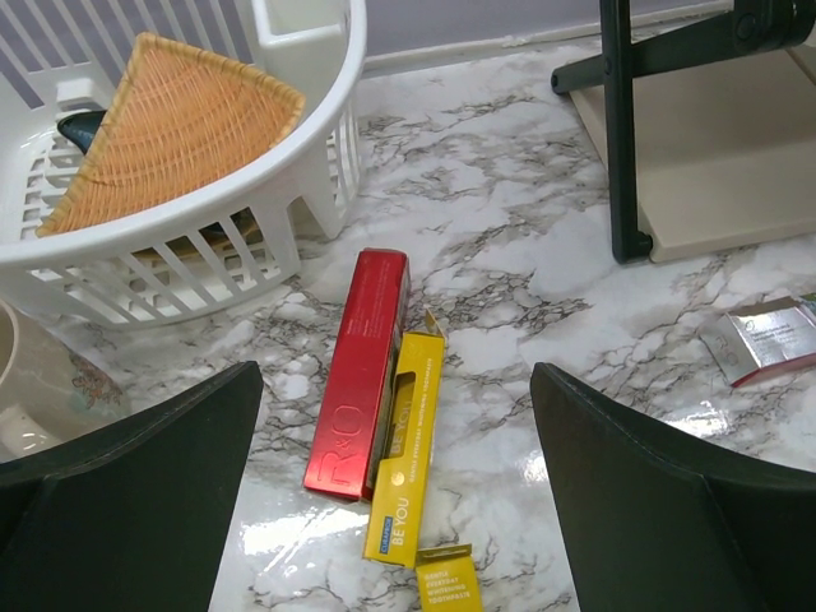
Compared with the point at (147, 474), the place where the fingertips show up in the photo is higher.
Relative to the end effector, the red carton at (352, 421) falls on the left.
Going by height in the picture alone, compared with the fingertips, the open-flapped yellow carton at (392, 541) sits lower.
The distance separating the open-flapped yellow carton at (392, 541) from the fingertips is 21.0 cm.
